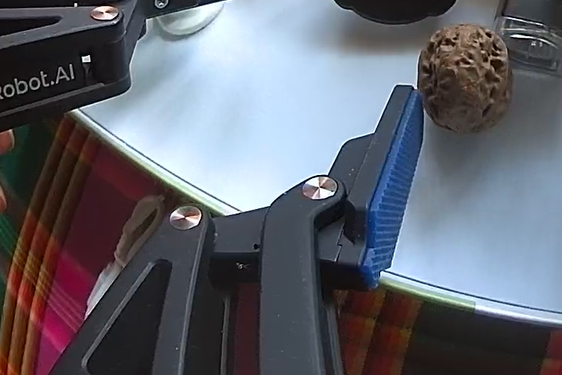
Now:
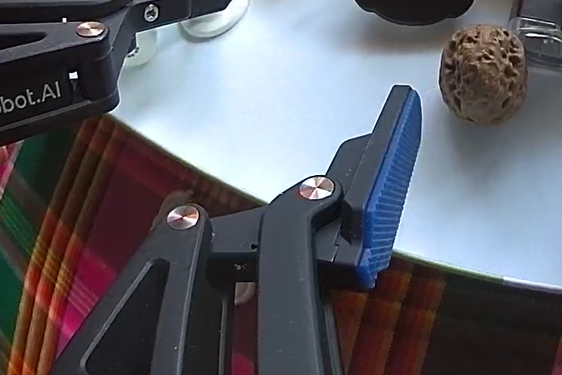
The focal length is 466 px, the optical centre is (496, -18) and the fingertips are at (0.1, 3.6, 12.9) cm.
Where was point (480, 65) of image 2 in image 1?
[457, 70]
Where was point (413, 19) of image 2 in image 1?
[393, 17]
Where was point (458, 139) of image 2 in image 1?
[438, 148]
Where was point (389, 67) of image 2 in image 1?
[367, 68]
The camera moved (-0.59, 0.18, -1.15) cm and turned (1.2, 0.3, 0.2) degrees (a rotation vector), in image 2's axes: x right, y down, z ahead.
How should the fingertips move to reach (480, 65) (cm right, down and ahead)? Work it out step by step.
Match in image 1: (457, 70)
Lens distortion: small
Corrected for the turn = (457, 70) rotated by (-1.2, -0.3, -0.2) degrees = (455, 80)
Disparity in x = 455 - 480 = -25 px
Pixels from centre = 455 - 496 = -41 px
Depth = (focal length * move right - pixels from centre * move ahead) / disparity = (466 * (-0.59) - (-41) * (-1.15)) / (-25) = (-274.94 - 47.15) / (-25) = -322.09 / (-25) = 12.9 cm
Right of the camera = (x - centre x) * depth / focal length = (480 - 496) * 12.9 / 466 = -0.4 cm
Down from the camera = (y - centre y) * depth / focal length = (65 - (-18)) * 12.9 / 466 = 2.3 cm
Offset = (right, down, depth) - fingertips = (-0.4, 2.3, 12.9) - (0.1, 3.6, 12.9) = (-0.5, -1.3, 0.0) cm
Between the fingers? maybe
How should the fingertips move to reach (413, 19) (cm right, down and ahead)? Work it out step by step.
Match in image 1: (393, 17)
Lens distortion: small
Corrected for the turn = (393, 17) rotated by (-1.2, -0.3, -0.2) degrees = (390, 27)
Disparity in x = 390 - 413 = -23 px
Pixels from centre = 390 - 496 = -106 px
Depth = (focal length * move right - pixels from centre * move ahead) / disparity = (466 * (-0.59) - (-106) * (-1.15)) / (-23) = (-274.94 - 121.9) / (-23) = -396.84 / (-23) = 17.3 cm
Right of the camera = (x - centre x) * depth / focal length = (413 - 496) * 17.3 / 466 = -3.1 cm
Down from the camera = (y - centre y) * depth / focal length = (19 - (-18)) * 17.3 / 466 = 1.4 cm
Offset = (right, down, depth) - fingertips = (-3.1, 1.4, 17.3) - (0.1, 3.6, 12.9) = (-3.2, -2.2, 4.4) cm
Between the fingers? no
